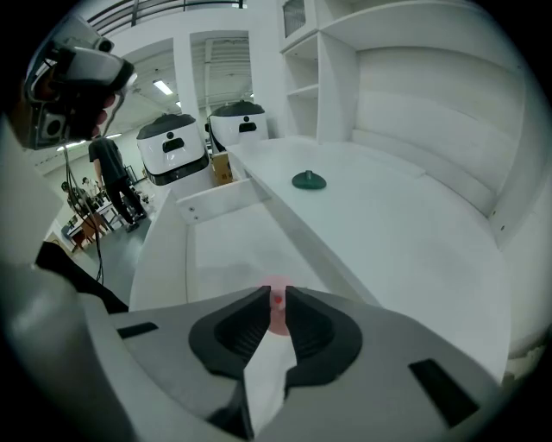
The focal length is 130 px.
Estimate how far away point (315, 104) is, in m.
0.604
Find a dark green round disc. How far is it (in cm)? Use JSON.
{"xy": [305, 179], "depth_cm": 19.2}
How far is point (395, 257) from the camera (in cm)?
9.6
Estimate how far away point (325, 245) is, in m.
0.116
